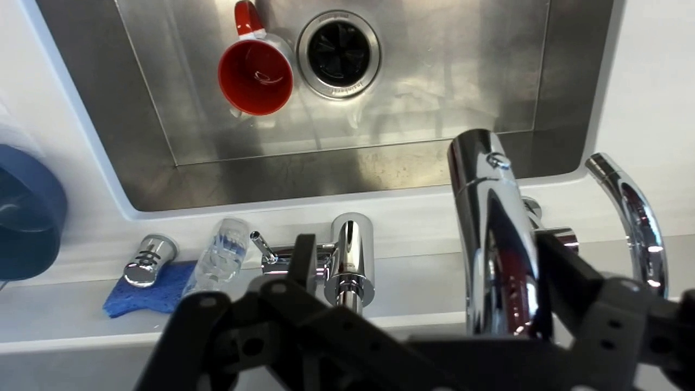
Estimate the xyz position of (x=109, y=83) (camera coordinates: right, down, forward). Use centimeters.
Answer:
(-30.4, -14.5, 50.3)

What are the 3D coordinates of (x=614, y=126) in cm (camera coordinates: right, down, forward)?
(29.8, -8.1, 44.9)

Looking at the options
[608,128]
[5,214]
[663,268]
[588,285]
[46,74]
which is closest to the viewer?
[588,285]

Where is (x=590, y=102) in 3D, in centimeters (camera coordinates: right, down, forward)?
(27.5, -11.0, 45.6)

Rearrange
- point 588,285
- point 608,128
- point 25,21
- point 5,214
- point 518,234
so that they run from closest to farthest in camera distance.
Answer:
point 588,285 < point 518,234 < point 25,21 < point 608,128 < point 5,214

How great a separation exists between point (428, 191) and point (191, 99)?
0.381m

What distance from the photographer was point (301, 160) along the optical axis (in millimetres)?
630

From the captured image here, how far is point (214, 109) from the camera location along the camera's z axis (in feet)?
2.004

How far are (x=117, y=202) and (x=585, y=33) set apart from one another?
0.590 metres

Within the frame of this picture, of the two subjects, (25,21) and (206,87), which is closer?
(25,21)

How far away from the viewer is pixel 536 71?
58.1 cm

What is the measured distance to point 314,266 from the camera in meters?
0.148

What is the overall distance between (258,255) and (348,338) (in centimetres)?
44.3

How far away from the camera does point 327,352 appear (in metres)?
0.088

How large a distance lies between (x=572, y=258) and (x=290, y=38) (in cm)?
51.7

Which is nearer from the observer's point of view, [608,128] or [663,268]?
[663,268]

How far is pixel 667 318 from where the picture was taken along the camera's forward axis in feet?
0.363

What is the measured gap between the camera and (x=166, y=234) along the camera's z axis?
516mm

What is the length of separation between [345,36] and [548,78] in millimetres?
295

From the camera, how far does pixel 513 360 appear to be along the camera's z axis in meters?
0.089

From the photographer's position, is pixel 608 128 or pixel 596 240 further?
pixel 596 240

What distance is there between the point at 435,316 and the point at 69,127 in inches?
18.19

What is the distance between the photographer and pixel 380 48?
1.859ft
